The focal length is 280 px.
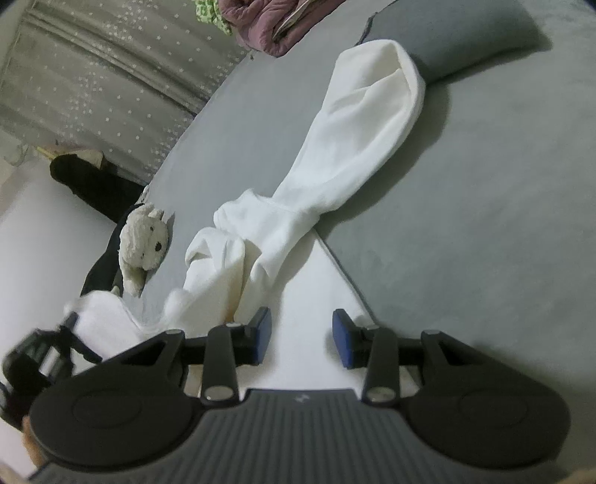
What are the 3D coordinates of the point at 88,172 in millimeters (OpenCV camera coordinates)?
(-1856, -662, 1832)

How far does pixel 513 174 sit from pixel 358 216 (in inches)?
4.74

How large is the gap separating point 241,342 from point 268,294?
11.8 cm

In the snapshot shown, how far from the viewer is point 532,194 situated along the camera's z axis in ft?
0.380

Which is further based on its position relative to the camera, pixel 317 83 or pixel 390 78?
pixel 317 83

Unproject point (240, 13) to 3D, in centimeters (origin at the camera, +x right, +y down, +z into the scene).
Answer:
(-16.2, -62.4, 52.7)

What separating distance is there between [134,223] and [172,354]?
576 mm

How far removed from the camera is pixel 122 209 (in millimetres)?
2129

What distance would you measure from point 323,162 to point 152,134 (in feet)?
7.652

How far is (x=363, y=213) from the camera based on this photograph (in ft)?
0.684

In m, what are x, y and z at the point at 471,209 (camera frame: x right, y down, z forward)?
(0.103, -0.024, 0.144)

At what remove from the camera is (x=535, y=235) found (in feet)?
0.358

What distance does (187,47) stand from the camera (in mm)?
1567

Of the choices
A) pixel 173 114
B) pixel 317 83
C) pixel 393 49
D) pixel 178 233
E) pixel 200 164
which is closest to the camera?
pixel 393 49

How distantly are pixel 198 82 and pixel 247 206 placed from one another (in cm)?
212.4

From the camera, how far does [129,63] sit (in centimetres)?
146.8

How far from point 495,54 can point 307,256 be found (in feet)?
0.809

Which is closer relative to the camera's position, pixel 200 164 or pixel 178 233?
pixel 178 233

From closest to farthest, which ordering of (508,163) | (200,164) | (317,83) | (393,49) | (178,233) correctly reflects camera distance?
(508,163) < (393,49) < (317,83) < (178,233) < (200,164)

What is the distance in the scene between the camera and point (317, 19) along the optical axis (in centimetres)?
53.9

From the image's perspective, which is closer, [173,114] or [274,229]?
[274,229]

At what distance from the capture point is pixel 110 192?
6.673 feet

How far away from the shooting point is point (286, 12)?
1.715 ft
